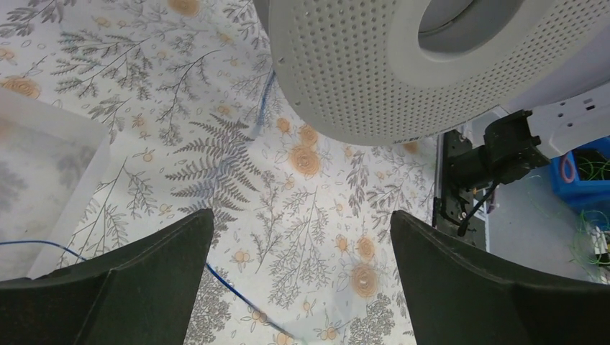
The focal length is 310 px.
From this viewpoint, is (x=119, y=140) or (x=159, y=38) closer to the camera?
(x=119, y=140)

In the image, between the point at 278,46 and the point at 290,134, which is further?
the point at 290,134

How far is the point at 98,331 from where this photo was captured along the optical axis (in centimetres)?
6.7

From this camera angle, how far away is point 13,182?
0.847ft

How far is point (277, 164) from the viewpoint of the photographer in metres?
0.39

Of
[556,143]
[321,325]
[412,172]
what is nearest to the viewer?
[321,325]

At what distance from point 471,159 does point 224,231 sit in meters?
0.42

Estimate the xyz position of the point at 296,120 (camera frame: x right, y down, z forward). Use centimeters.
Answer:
(-1.5, -7.7, 43.3)

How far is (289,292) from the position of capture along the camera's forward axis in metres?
0.34

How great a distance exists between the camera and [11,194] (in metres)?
0.26

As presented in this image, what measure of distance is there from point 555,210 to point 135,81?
867 mm

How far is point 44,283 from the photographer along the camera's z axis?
61mm

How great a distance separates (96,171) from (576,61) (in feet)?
2.89

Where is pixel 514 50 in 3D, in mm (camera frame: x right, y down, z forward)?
(116, -70, 171)

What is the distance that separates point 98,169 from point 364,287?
1.038 feet

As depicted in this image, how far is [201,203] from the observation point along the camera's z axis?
329 millimetres

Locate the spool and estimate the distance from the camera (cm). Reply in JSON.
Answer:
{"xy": [403, 72], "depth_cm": 16.2}

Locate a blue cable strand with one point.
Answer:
(229, 287)

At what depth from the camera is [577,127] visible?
1.270 ft
